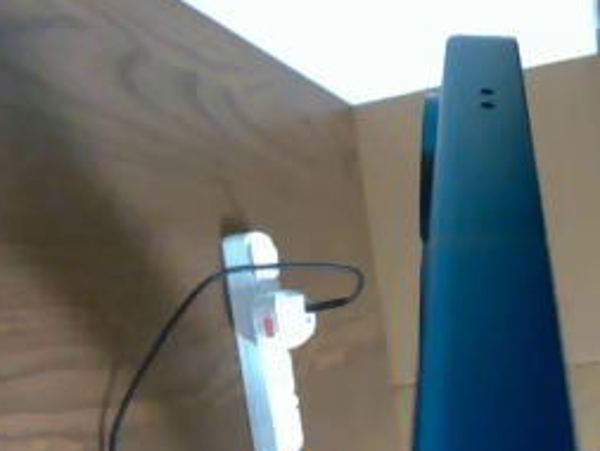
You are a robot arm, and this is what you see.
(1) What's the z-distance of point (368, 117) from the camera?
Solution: 1.133 m
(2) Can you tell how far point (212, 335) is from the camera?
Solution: 0.671 m
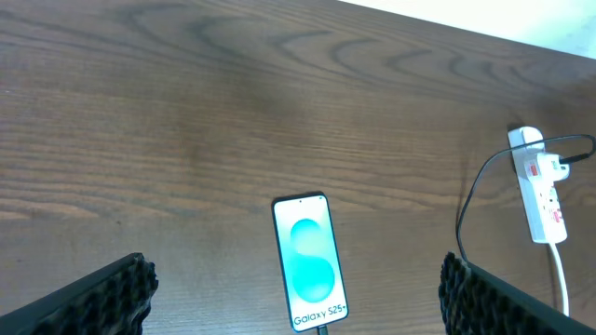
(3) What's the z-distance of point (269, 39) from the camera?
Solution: 0.441 m
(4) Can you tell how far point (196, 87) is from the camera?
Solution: 0.388 m
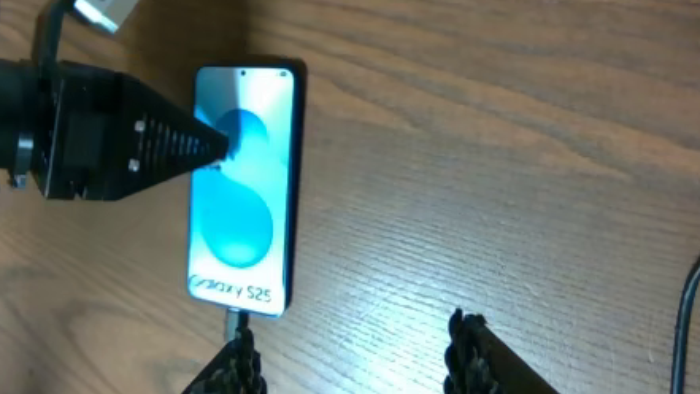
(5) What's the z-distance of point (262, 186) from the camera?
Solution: 0.322 m
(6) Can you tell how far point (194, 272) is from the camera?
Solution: 0.354 m
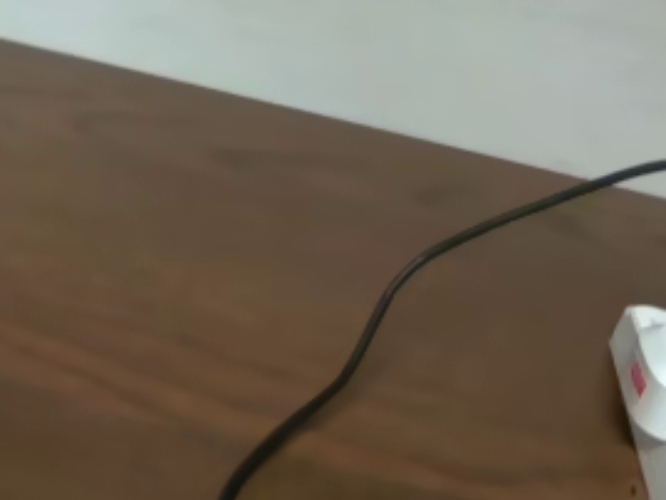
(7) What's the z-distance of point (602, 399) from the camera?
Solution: 0.387 m
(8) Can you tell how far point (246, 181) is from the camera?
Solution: 0.511 m
